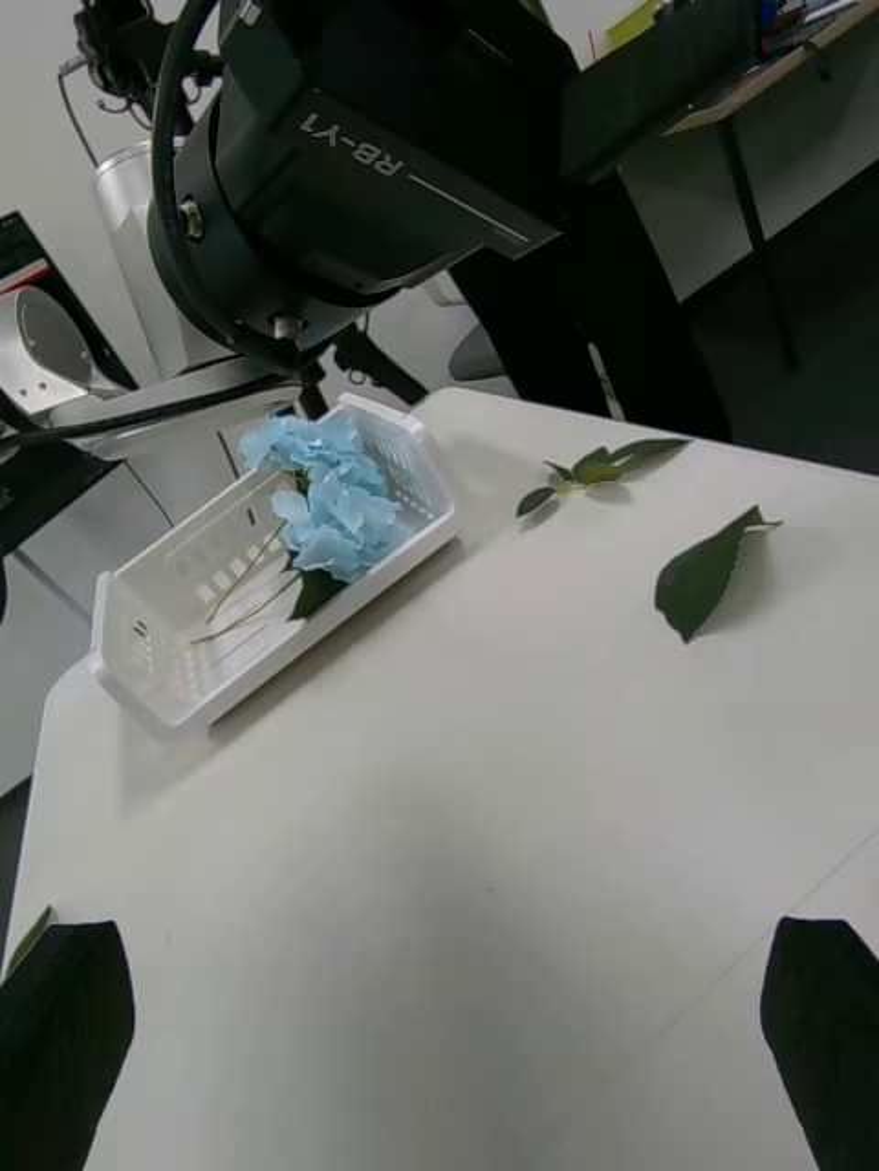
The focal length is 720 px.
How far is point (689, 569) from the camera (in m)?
0.481
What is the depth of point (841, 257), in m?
2.325
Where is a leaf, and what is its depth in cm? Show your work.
Pixel: (687, 591)
Edge pixels: (666, 619), (749, 509)
Size in the image = √((749 - 666)² + (619 - 509)²) = 138 px
True size ≈ 8.8 cm
Depth = focal length × true size / size in the image = 720 × 8.8 / 138 = 45.9 cm
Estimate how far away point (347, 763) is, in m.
0.539
